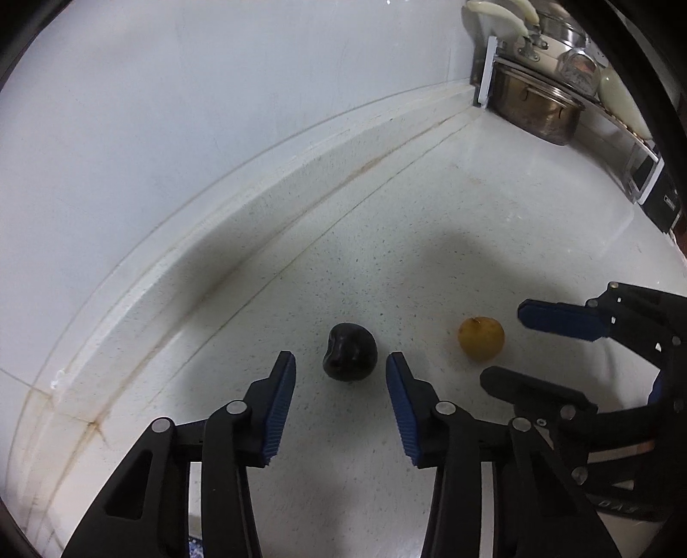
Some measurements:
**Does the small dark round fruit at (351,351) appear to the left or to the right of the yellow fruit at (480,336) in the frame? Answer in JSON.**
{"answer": "left"}

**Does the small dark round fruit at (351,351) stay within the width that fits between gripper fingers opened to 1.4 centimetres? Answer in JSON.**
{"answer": false}

